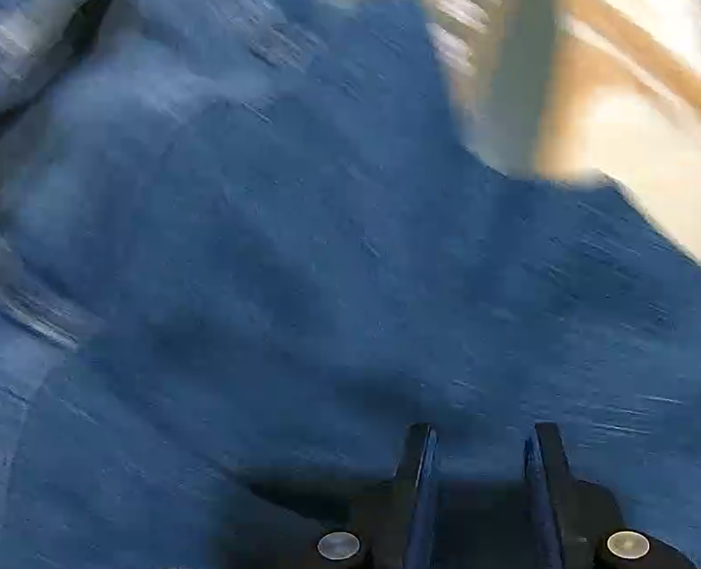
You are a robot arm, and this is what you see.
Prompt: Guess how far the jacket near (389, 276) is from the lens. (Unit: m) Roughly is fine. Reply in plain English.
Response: The distance from the camera to the jacket near (389, 276) is 0.11 meters.

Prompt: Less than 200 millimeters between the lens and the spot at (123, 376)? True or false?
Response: True

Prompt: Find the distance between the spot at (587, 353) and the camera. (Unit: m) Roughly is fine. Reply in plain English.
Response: The distance from the camera to the spot at (587, 353) is 0.12 meters.

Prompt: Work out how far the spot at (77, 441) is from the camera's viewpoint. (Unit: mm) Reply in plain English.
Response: Seen from the camera, the spot at (77, 441) lies at a depth of 103 millimeters.

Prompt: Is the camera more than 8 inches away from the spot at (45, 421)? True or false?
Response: False

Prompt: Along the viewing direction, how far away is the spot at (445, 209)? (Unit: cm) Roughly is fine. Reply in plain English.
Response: Seen from the camera, the spot at (445, 209) lies at a depth of 12 centimeters.

